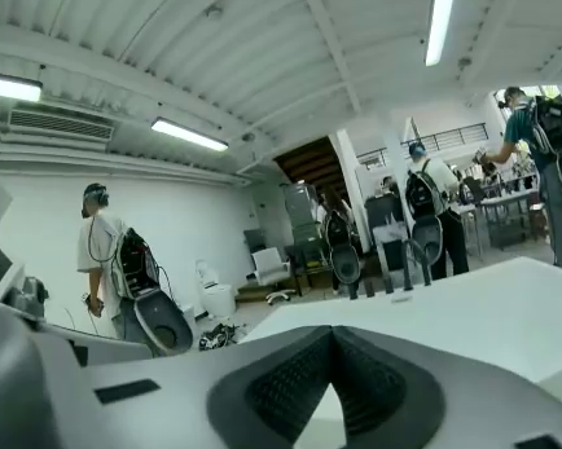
[request] What's the z-distance of the point at (500, 198) from the camera in centimeters? Roughly is fine. Write numbers in words.
[reply] One hundred seventy-one centimetres.
[request] Give the depth of the point at (314, 73) relative to the camera. Report lengths in centimeters. Roughly is fine. Write numbers in words.
[reply] Two hundred six centimetres.
[request] Identify the one closer to the camera: the point at (387, 330) or the point at (162, 210).
[reply] The point at (387, 330).
[request] Need depth of the point at (222, 214) from the camera. Report lengths in centimeters. Roughly is fine. Write numbers in words.
[reply] Four hundred twenty-three centimetres.
[request] how far is it the point at (222, 214) to the point at (210, 271)
Report lengths in centimeters. Roughly is fine. Write numbers in words.
[reply] One hundred twenty-six centimetres.
